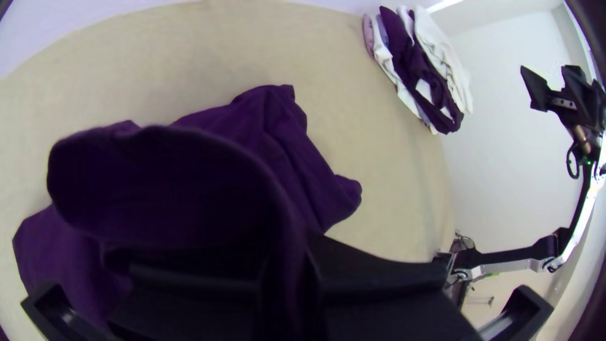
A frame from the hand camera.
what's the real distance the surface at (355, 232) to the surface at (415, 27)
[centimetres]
39.0

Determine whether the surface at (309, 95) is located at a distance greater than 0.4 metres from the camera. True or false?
False

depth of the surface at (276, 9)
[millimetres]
253

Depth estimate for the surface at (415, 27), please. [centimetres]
29.0

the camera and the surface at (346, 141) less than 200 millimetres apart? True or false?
False

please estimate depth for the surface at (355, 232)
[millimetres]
291

